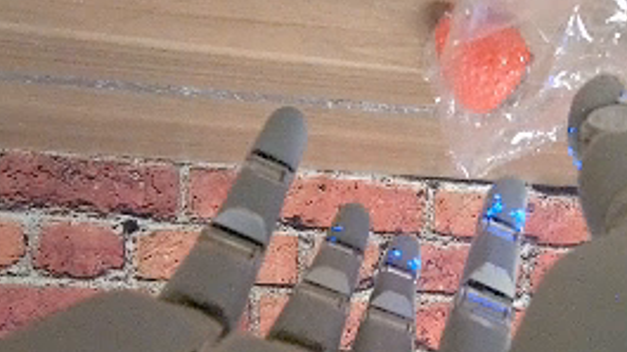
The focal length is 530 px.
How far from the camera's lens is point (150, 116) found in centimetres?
48.5

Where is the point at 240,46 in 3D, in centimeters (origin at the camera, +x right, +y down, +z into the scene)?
(-3.7, -6.5, 31.9)

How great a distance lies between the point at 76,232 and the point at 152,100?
286mm

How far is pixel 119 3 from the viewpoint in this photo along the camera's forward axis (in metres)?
0.29

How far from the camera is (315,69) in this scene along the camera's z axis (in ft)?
1.12

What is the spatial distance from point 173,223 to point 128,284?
8.1cm

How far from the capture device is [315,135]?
1.650 feet

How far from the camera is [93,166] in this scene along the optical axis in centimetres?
66.8

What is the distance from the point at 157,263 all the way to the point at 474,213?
1.265 ft

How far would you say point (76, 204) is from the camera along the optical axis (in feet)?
2.17

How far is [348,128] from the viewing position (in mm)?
468

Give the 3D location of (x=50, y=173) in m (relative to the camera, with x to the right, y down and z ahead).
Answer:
(-0.281, 0.004, 0.667)

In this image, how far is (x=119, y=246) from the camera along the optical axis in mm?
655

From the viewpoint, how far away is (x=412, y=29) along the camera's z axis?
273 mm

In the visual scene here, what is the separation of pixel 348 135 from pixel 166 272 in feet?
0.95

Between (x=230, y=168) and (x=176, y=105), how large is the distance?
0.745ft

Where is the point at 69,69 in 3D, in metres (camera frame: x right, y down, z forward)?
(-0.149, -0.059, 0.387)
